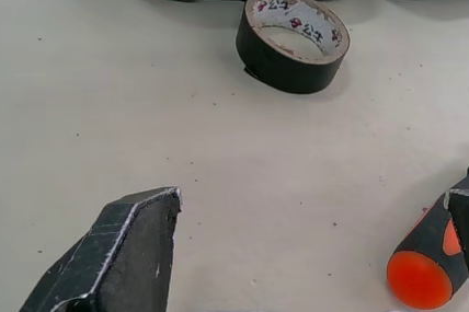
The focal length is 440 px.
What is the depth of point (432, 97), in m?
0.219
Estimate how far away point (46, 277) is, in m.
0.061
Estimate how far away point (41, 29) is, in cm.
16.3
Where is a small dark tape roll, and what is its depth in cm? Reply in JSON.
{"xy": [289, 71], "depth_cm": 18.2}
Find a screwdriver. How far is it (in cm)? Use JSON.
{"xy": [426, 268], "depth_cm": 13.2}
